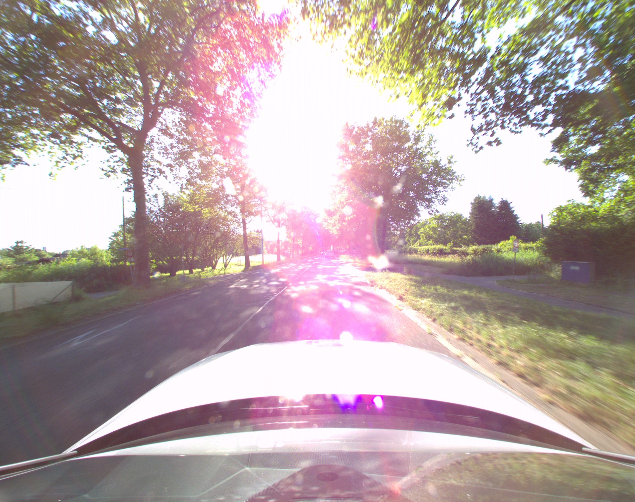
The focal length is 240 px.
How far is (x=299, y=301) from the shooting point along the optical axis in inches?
286

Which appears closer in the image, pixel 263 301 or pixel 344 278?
pixel 263 301

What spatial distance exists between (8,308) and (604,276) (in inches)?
1142

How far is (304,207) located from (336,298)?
3135cm

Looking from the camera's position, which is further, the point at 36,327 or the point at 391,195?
the point at 391,195

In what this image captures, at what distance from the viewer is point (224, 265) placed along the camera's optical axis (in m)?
46.4

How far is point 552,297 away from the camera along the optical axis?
11.0 meters

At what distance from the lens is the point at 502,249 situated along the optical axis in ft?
100

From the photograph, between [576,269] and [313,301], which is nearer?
[313,301]

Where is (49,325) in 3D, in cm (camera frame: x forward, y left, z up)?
(488, 560, -155)

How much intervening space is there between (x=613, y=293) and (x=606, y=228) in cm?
380

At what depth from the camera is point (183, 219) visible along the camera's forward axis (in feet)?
94.7

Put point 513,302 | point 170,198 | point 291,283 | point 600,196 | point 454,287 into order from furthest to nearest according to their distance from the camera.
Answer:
point 170,198 → point 600,196 → point 291,283 → point 454,287 → point 513,302

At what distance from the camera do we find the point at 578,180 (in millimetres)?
13952

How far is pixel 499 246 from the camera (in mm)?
30527

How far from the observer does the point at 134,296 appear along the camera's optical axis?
7681 millimetres

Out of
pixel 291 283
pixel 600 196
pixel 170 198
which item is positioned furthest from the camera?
pixel 170 198

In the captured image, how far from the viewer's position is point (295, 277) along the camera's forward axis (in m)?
13.8

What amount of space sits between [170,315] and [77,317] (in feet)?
6.58

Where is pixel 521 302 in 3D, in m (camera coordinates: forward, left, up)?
(5.96, -5.01, -1.32)

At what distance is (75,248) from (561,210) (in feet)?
143

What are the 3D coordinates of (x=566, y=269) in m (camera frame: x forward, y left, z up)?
(14.03, -14.42, -1.14)

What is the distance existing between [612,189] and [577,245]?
3.54m
